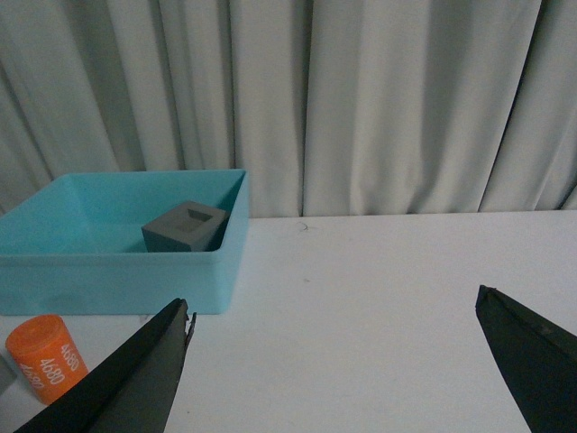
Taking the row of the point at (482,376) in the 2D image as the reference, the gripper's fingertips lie above it.
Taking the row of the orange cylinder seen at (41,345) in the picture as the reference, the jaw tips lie above it.
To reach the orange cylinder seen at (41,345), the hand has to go left.
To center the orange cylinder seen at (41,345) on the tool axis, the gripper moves 22.9 centimeters to the left and 18.4 centimeters down.
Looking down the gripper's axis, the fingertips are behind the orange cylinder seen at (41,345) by 14.1 centimeters.
